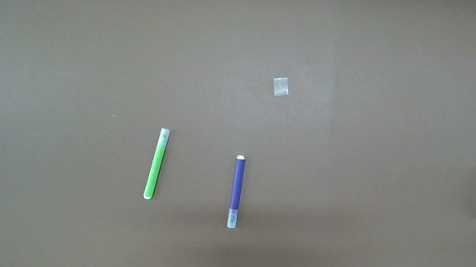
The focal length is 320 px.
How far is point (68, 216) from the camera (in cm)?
59.1
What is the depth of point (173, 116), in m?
0.562
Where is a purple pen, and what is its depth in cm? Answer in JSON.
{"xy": [235, 191], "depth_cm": 56.9}
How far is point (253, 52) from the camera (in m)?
0.544
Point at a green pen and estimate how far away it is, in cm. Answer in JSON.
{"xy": [157, 164], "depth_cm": 56.6}
